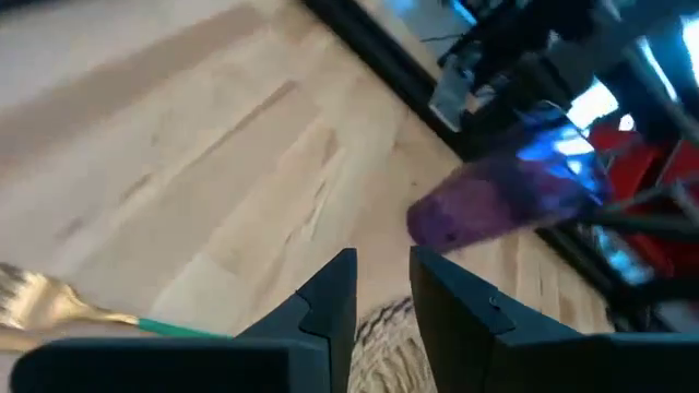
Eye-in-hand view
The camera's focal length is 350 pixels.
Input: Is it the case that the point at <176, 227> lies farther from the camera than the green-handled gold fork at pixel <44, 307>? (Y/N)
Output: Y.
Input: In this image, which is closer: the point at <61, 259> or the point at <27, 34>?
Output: That would be the point at <61, 259>.
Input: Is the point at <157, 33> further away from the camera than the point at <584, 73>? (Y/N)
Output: N.
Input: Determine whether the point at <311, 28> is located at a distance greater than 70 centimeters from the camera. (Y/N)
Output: N.
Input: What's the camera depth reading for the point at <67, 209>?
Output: About 19.0 centimeters.
